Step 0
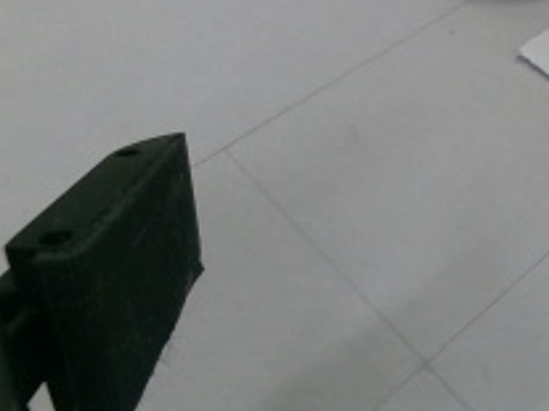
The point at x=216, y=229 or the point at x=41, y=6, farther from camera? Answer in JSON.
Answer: {"result": "point at x=41, y=6"}
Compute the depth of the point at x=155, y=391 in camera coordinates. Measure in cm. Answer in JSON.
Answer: {"result_cm": 14.6}
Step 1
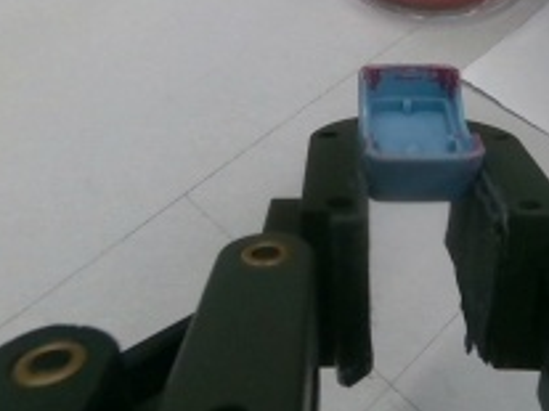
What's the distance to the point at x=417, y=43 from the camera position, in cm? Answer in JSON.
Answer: {"result_cm": 22.4}
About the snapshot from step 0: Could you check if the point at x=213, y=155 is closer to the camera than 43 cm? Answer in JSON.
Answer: {"result": true}
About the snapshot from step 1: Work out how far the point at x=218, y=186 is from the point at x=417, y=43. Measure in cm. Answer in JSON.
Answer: {"result_cm": 9.8}
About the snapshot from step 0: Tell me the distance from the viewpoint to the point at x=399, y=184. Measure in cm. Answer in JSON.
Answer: {"result_cm": 17.1}
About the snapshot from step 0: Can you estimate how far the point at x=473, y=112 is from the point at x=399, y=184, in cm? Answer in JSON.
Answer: {"result_cm": 3.9}
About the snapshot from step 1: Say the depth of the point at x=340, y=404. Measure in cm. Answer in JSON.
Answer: {"result_cm": 14.6}
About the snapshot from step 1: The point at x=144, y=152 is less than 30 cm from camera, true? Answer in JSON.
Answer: {"result": true}
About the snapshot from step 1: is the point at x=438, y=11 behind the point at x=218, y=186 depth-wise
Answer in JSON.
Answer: {"result": true}
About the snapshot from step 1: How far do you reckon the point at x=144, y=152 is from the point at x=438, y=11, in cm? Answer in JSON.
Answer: {"result_cm": 12.9}
